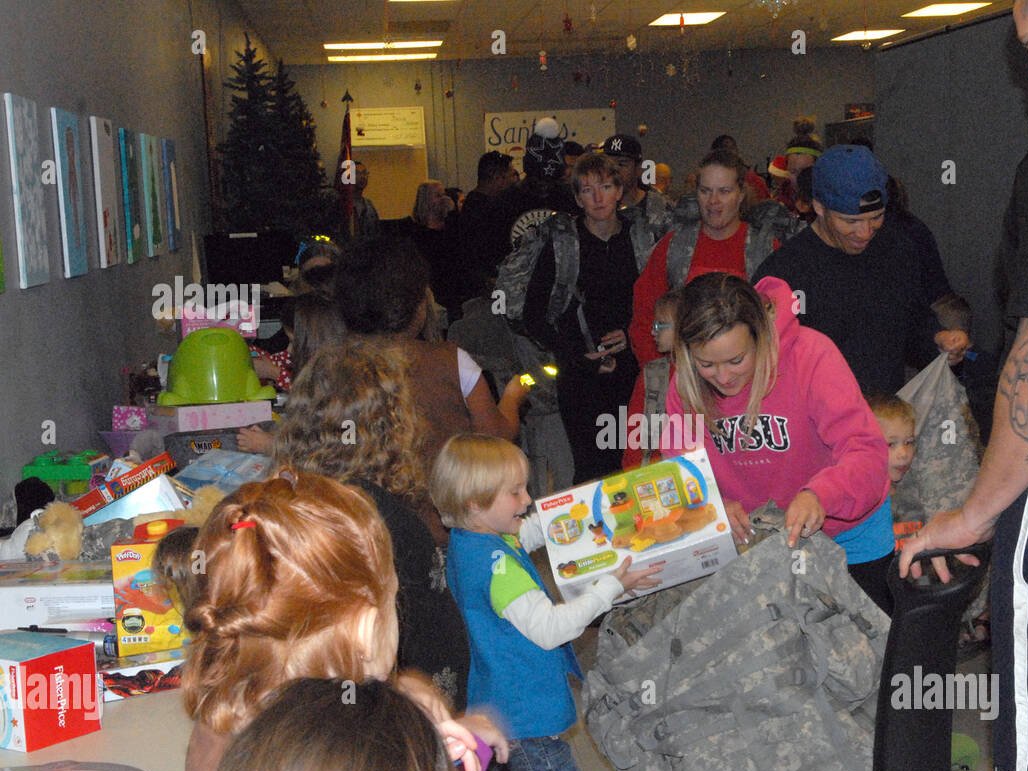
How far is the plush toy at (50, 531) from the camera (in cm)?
252.0
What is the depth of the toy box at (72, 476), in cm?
310.9
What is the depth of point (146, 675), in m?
2.217
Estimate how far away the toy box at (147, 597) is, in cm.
224.6
